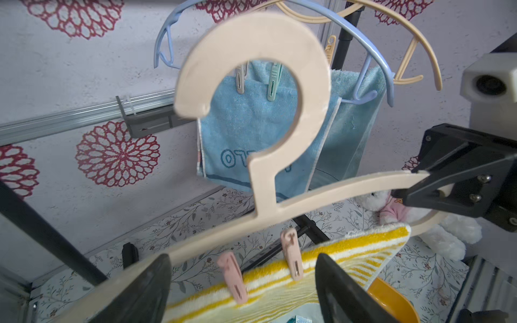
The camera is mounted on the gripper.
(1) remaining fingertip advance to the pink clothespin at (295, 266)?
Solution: 4.3 centimeters.
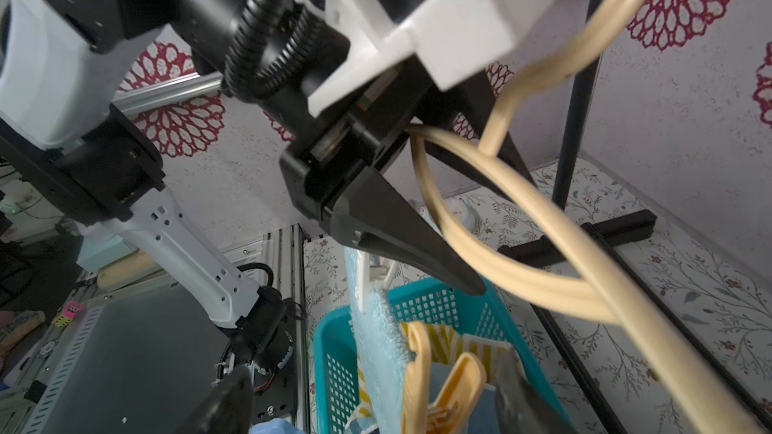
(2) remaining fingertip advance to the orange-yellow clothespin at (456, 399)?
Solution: 1.9 centimeters.
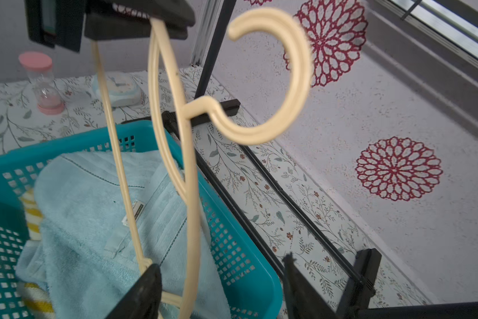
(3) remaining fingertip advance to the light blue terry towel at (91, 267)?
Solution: 9.2 centimeters.
